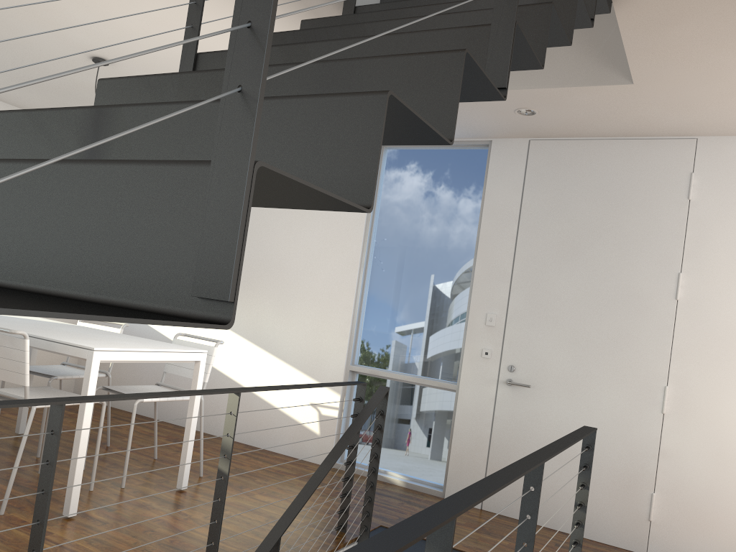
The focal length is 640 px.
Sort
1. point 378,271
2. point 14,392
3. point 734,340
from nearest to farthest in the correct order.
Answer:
1. point 14,392
2. point 734,340
3. point 378,271

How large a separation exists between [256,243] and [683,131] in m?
2.83

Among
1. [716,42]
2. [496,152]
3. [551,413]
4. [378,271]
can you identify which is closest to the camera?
[716,42]

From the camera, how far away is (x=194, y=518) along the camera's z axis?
9.53ft

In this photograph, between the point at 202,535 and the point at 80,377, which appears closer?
the point at 202,535

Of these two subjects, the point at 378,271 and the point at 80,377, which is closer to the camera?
the point at 80,377

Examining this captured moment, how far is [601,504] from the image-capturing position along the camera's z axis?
3.40 m

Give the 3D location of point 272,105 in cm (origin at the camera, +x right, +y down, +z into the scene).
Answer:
(-14, -28, 94)

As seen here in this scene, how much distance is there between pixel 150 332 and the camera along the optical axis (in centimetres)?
506

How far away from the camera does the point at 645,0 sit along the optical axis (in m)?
2.13

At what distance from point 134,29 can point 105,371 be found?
2015mm

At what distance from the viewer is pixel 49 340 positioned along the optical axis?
9.50 feet

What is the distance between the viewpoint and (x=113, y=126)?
1.10 meters

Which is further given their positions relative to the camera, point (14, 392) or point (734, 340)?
point (734, 340)

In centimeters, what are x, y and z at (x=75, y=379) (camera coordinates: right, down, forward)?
(-248, 74, 542)

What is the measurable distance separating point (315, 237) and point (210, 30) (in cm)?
178

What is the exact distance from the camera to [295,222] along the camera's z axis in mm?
4513

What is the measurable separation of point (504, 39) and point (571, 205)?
2.49m

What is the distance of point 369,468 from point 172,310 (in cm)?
245

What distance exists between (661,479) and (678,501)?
5.0 inches

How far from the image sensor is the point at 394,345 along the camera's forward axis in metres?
4.13

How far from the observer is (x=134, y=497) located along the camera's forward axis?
308 cm

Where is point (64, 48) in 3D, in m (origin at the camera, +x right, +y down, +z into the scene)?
(-1.60, -1.29, 3.36)
